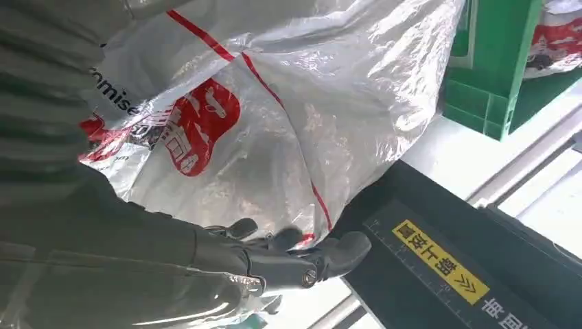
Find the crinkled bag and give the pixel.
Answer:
[274,117]

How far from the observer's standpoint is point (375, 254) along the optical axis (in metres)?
0.275
